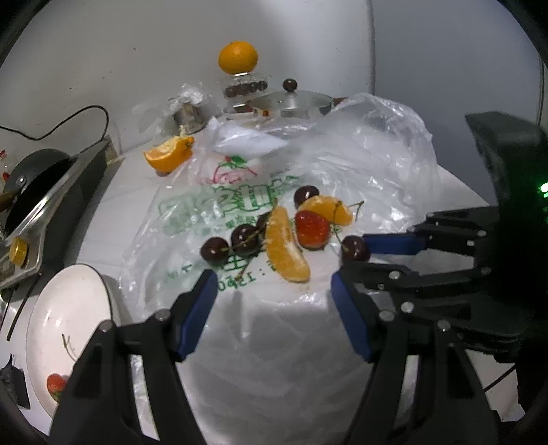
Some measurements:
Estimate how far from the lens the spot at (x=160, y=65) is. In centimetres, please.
The z-distance from the camera to the spot at (x=160, y=65) is 39.3 cm.

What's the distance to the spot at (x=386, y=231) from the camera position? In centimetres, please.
The spot at (x=386, y=231) appears at a camera distance of 18.6 cm.

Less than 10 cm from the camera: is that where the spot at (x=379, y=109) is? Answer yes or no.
no

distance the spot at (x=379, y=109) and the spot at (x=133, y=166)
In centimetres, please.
The spot at (x=379, y=109) and the spot at (x=133, y=166) are 48.7 cm apart.

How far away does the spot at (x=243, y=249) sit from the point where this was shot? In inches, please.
The depth of the spot at (x=243, y=249) is 7.1 in.

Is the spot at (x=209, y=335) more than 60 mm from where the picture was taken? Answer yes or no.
yes

